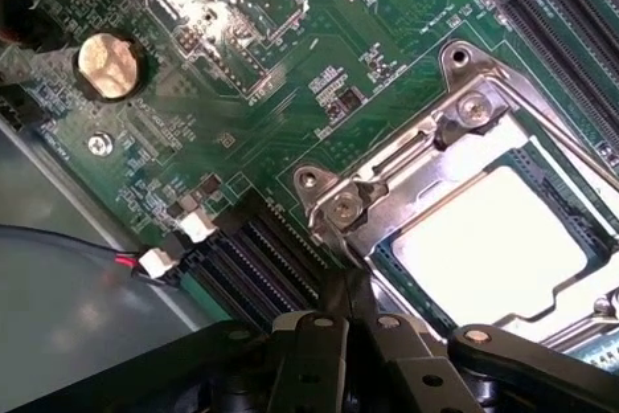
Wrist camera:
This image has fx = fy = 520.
> which way does the coin battery need to move to get to the cpu? left or right?
right
> Relative to the green motherboard @ (277, 76), is the coin battery on the left or the right in the image?
left
> To get the cpu onto the green motherboard @ (277, 76), is the required image direction down or up?
up
